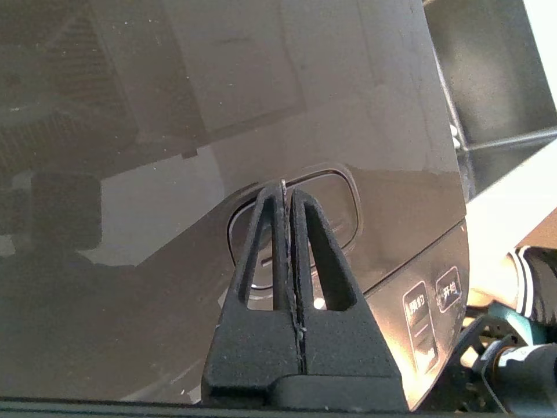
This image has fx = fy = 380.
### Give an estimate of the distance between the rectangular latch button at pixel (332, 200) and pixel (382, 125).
1.8 inches

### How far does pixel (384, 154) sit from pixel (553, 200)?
27.9 inches

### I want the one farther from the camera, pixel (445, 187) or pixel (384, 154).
pixel (445, 187)

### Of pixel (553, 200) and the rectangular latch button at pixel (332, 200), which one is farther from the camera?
pixel (553, 200)

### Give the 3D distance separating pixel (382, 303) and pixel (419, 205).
2.1 inches

